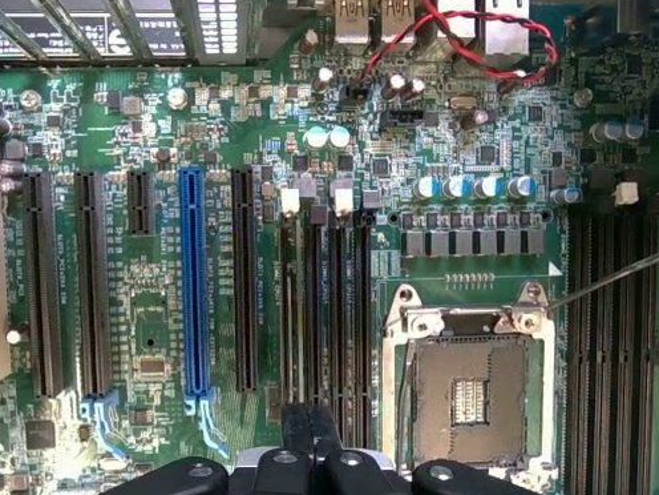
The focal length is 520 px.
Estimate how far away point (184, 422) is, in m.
0.221
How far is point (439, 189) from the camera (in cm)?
22.0
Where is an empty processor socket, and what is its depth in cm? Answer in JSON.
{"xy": [468, 397], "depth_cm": 22.5}
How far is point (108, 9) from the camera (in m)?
0.162
